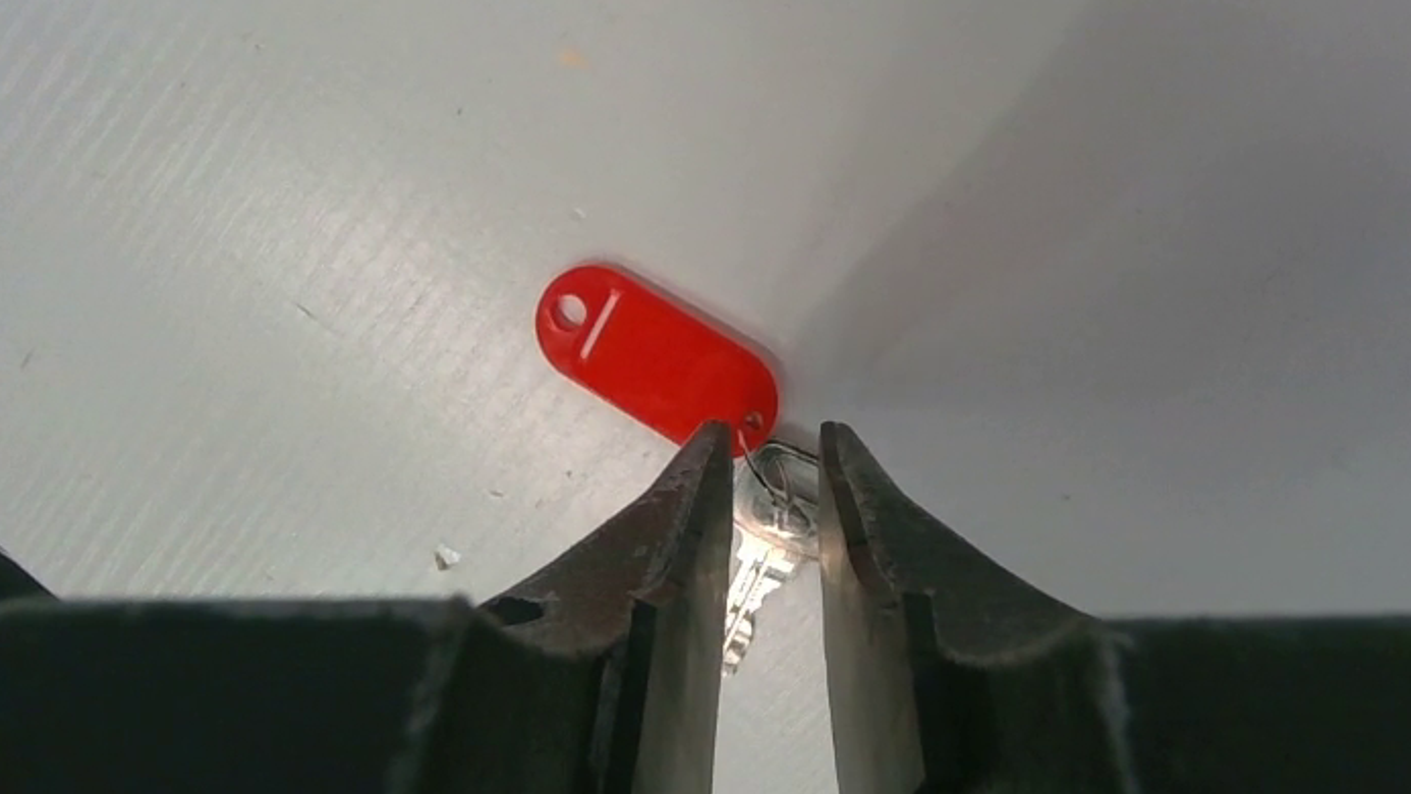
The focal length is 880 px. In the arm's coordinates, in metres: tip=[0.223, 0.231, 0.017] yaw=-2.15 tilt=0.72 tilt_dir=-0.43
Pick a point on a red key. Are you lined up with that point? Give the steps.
Red key: at (622, 338)
Where the gripper would land if lowered straight down: (781, 420)
Error right in the picture ≈ -0.030 m
Error up in the picture ≈ 0.015 m
Picture right, in the arm's axes = (cos(yaw), sin(yaw)) = (cos(-2.15), sin(-2.15)) = (-0.547, -0.837)
Picture up, in the arm's axes = (-sin(yaw), cos(yaw)) = (0.837, -0.547)
Move = error right * picture right + error up * picture up = -0.030 * (-0.547, -0.837) + 0.015 * (0.837, -0.547) = (0.029, 0.017) m
New position = tip + move = (0.223, 0.231) + (0.029, 0.017) = (0.252, 0.248) m
Length of the move = sqrt(0.029^2 + 0.017^2) = 0.034 m
Lined up (within 0.02 m)? 0.034 >= 0.02, so no
